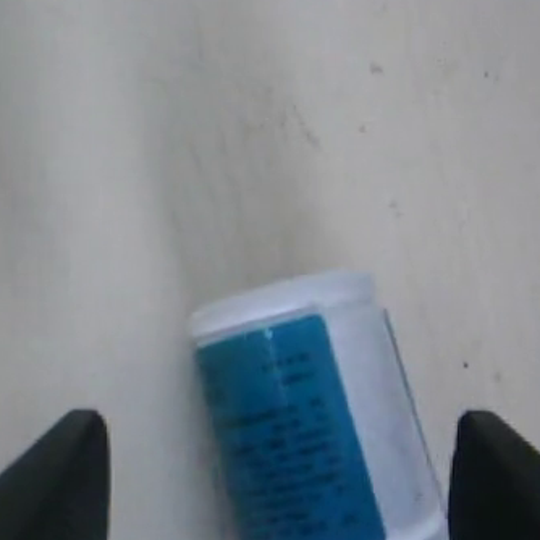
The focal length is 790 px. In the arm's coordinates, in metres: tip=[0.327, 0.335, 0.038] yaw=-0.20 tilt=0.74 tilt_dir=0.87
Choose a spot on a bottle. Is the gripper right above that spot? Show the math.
Bottle: at (312, 482)
Where the gripper would land: (259, 463)
Offset right in the image ≈ 0.007 m
Offset up in the image ≈ -0.003 m
Image right, in the arm's axes = (cos(yaw), sin(yaw)) = (cos(-0.20), sin(-0.20)) = (0.980, -0.199)
Image up, in the arm's axes = (-sin(yaw), cos(yaw)) = (0.199, 0.980)
Move = offset right * image right + offset up * image up = 0.007 * (0.980, -0.199) + (-0.003) * (0.199, 0.980) = (0.006, -0.004) m
New position = tip + move = (0.327, 0.335) + (0.006, -0.004) = (0.333, 0.331) m
Length of the move = sqrt(0.006^2 + (-0.004)^2) = 0.007 m
Lined up (within 0.02 m)? 0.007 < 0.02, so yes
